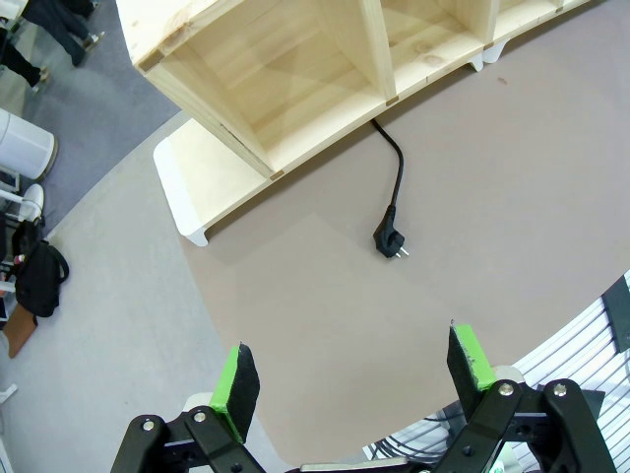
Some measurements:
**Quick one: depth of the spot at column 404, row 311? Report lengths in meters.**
0.473 meters

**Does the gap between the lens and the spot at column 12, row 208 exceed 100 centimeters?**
yes

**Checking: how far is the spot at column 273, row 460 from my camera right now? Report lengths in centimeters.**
119.5 centimeters

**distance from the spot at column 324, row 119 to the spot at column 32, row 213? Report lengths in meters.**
2.485 meters

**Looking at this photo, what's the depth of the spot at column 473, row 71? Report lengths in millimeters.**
501 millimeters

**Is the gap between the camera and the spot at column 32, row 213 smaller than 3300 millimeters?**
yes

